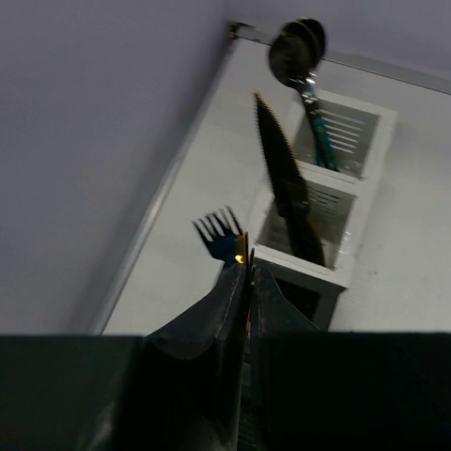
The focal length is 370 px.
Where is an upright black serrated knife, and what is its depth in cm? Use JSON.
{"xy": [283, 183], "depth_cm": 33.6}
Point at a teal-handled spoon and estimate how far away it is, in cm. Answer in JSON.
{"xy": [298, 50], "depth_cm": 31.6}
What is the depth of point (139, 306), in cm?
44.9
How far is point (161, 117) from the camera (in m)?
0.48
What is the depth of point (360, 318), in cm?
43.3
